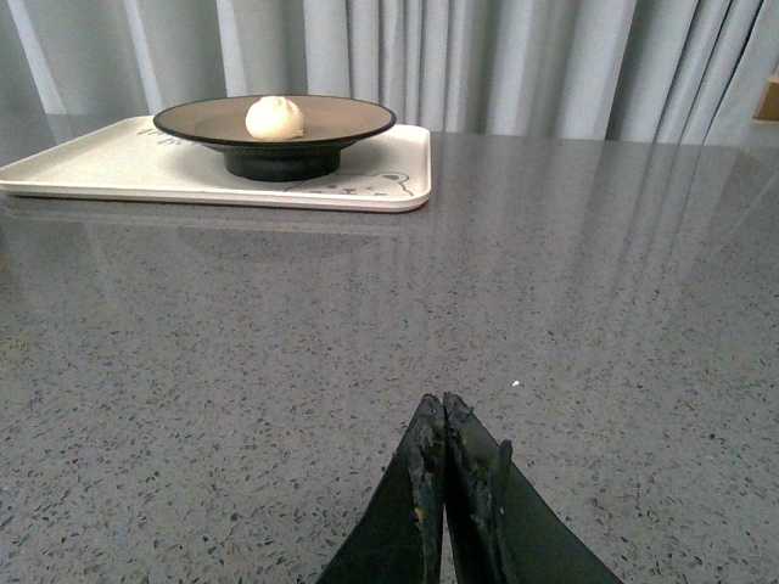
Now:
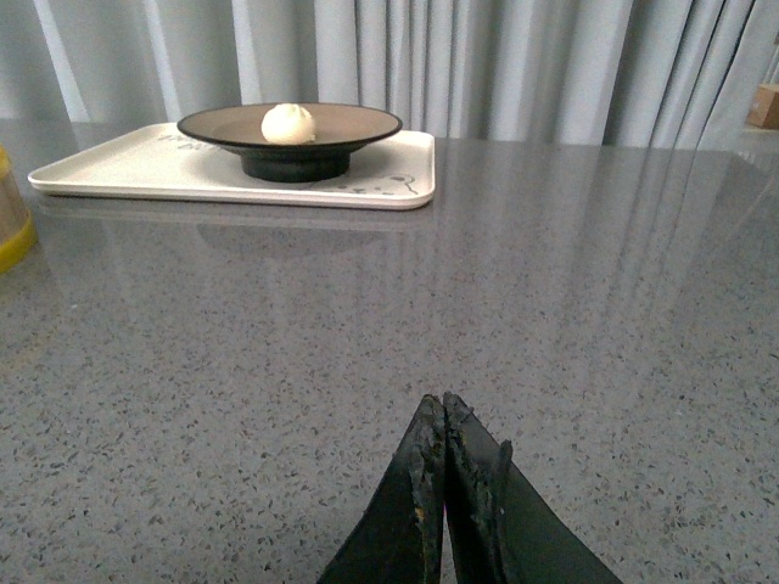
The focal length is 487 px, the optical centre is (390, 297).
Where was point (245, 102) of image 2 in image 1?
[230, 94]
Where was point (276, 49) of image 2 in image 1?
[263, 38]
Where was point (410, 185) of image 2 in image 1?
[405, 184]
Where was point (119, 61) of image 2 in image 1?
[97, 50]
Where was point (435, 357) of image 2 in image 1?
[433, 387]
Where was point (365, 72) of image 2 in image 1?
[357, 63]
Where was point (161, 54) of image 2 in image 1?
[140, 43]
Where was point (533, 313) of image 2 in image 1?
[541, 332]
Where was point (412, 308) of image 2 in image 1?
[406, 327]
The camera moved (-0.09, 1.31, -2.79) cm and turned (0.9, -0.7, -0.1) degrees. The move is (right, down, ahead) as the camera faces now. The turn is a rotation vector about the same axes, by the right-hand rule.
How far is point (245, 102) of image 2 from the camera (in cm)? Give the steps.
Same point in image 1: (230, 94)
Lens distortion: small
Without the rotation = (230, 94) rotated by (-0.9, 0.7, 0.1) degrees = (238, 103)
Parallax in x = 238 - 245 = -7 px, too small to triangulate
Depth by eye ≈ 68.0 cm
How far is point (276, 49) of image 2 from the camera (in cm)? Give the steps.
Same point in image 1: (263, 38)
Lens distortion: small
Without the rotation = (263, 38) rotated by (-0.9, 0.7, 0.1) degrees = (271, 48)
Parallax in x = 271 - 276 = -5 px, too small to triangulate
Depth by eye ≈ 64.3 cm
